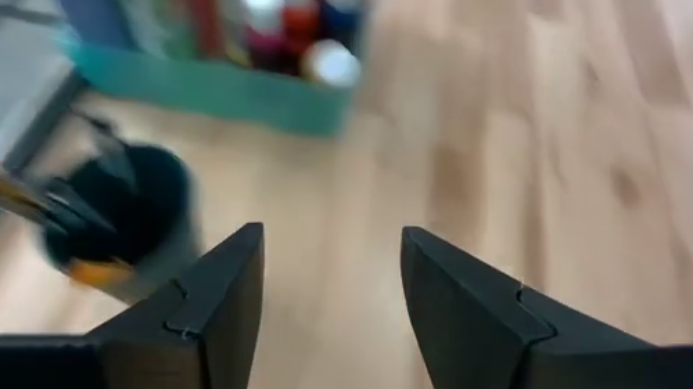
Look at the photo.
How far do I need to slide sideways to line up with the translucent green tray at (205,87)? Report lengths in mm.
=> left by 83 millimeters
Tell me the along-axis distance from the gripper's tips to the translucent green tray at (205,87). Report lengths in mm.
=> 270 millimeters
